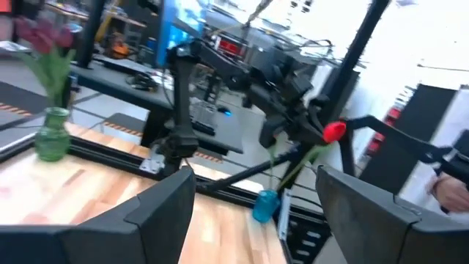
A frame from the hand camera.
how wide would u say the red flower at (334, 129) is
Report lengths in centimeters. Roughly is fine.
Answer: It measures about 4 centimeters.
